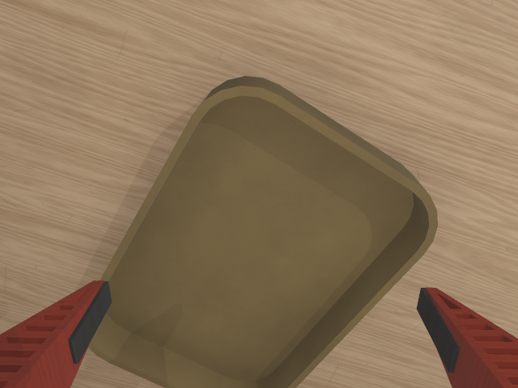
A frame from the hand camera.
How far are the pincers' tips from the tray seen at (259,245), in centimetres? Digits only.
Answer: 14
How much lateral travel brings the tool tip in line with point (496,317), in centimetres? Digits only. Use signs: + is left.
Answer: -17
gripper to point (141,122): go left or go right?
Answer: left
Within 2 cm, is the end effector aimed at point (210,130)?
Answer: No
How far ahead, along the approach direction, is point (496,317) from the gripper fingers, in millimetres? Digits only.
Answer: 126
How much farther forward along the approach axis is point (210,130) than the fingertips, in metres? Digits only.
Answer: 0.12
